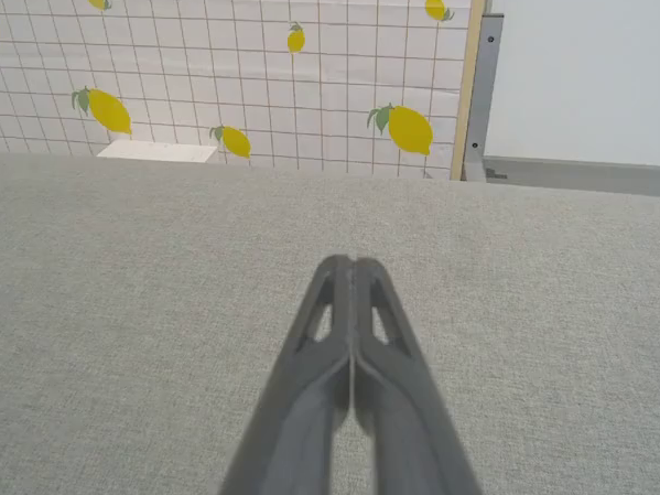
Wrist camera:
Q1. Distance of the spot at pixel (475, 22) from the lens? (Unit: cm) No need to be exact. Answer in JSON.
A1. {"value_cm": 77}

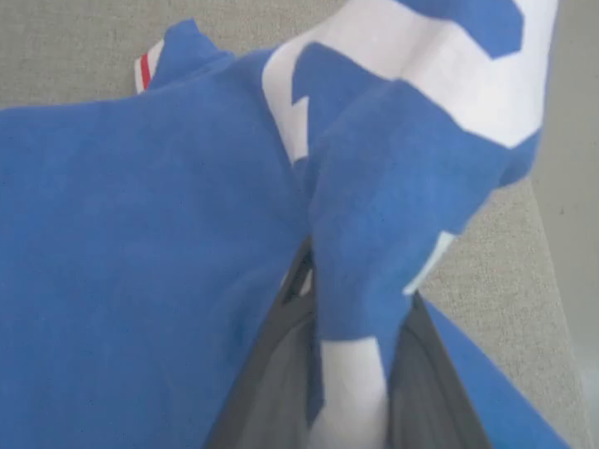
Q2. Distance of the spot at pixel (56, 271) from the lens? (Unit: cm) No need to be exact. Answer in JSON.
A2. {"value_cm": 16}

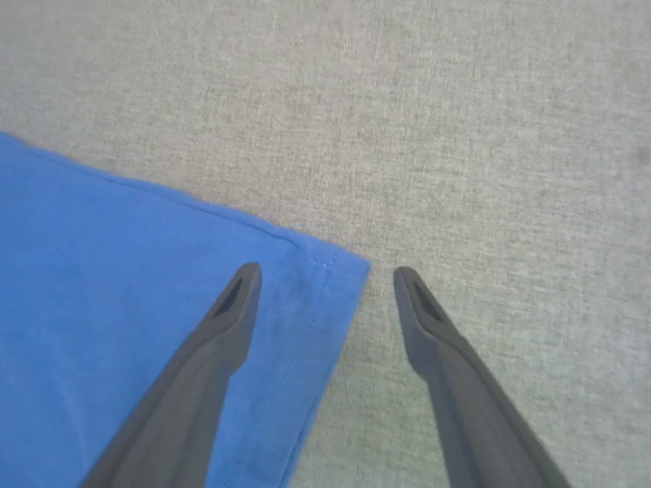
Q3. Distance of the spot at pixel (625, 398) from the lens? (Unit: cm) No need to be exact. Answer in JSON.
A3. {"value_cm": 11}

